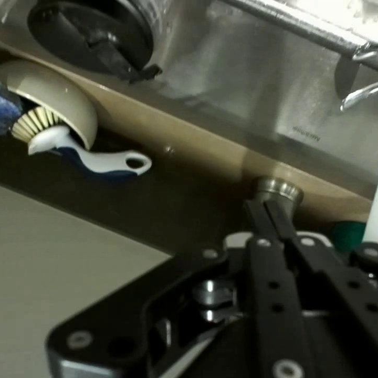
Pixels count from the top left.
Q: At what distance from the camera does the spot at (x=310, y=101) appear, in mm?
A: roughly 415 millimeters
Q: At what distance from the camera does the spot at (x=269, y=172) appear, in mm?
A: roughly 444 millimeters
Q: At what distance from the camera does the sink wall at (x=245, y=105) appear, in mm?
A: roughly 418 millimeters
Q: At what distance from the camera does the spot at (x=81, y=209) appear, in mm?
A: roughly 514 millimeters
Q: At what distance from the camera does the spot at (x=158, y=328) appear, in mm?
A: roughly 99 millimeters
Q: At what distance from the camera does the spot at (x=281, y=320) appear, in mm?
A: roughly 84 millimeters
